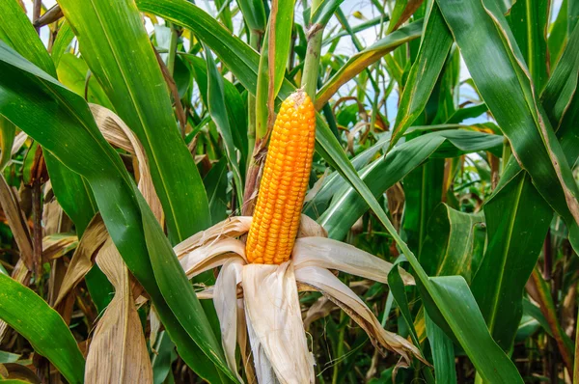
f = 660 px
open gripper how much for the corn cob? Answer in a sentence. Width-wise, the corn cob comes in at 1.8 in.
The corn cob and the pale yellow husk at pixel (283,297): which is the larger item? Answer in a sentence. Measured along its longest side, the larger of the corn cob and the pale yellow husk at pixel (283,297) is the pale yellow husk.
